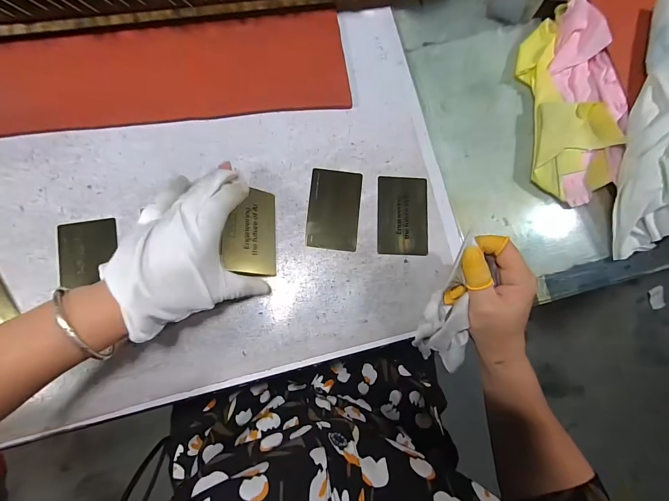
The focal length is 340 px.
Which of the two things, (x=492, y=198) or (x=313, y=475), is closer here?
(x=313, y=475)

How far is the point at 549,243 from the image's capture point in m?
0.362

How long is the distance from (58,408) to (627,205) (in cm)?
59.8

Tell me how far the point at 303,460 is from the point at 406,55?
0.420 meters

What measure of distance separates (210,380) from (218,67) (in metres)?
0.320

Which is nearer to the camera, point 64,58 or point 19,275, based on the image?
point 19,275

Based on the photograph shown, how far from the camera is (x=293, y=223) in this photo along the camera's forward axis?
34.7 cm

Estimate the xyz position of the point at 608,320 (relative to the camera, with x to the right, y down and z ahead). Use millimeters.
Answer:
(1167, 296, 1386)

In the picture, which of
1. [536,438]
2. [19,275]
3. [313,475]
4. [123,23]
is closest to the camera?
[313,475]

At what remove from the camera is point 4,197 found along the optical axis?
336 millimetres

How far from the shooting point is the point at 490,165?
380 millimetres

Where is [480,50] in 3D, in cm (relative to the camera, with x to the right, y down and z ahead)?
(17.8, -24.4, 41.2)

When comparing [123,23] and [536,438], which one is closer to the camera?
[536,438]

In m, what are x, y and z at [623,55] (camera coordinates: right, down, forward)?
(0.333, -0.223, 0.384)

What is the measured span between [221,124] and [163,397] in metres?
0.277

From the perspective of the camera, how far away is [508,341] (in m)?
0.283

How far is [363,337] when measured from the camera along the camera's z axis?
1.075ft

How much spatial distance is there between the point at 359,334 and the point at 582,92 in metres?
0.377

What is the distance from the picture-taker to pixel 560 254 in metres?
0.362

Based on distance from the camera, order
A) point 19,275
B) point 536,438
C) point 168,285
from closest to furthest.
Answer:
point 168,285 → point 536,438 → point 19,275

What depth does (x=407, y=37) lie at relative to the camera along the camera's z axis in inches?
16.06

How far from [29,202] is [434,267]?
40.5cm

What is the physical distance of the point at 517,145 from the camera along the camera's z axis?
386 mm
